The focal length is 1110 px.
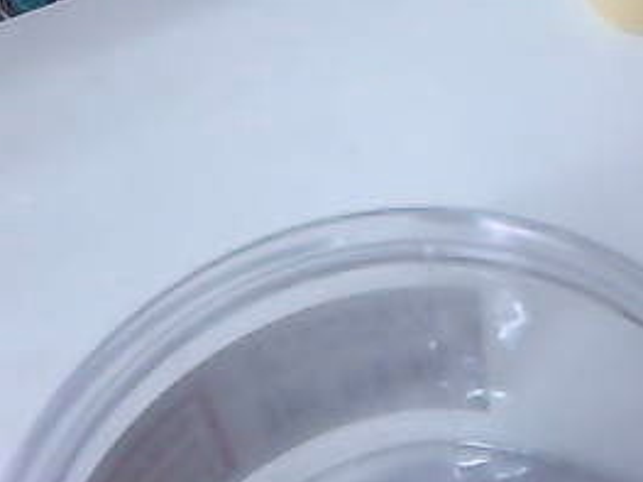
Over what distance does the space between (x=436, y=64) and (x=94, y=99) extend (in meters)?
0.089

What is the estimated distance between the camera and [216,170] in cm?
26.7

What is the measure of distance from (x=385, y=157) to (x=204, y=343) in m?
0.105

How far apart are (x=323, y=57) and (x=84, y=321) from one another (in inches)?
3.68

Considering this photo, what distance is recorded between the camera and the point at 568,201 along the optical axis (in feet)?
0.800

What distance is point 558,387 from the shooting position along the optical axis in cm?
18.9

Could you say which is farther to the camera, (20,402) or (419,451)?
(20,402)

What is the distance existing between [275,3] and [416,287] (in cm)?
15.7

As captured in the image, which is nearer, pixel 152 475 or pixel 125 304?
pixel 152 475

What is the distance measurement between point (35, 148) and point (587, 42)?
0.141 meters

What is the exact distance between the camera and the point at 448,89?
27.3 centimetres

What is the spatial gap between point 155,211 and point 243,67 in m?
0.051

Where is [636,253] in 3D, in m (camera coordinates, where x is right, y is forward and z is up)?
(0.067, 0.232, -0.003)

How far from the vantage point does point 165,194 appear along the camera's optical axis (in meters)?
0.264

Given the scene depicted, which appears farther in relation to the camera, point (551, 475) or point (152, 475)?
point (551, 475)

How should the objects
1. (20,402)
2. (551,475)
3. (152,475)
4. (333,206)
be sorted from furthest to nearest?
(333,206) → (20,402) → (551,475) → (152,475)

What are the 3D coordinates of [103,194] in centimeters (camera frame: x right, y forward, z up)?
(-5.1, 26.7, 1.1)

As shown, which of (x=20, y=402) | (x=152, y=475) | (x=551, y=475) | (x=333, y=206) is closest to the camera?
(x=152, y=475)

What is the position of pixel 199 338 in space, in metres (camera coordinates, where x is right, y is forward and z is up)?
(-0.018, 0.169, -0.014)

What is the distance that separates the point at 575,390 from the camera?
0.189 meters

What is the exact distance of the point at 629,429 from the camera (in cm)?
19.9

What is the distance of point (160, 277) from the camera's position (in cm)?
24.8

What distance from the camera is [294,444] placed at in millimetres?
202
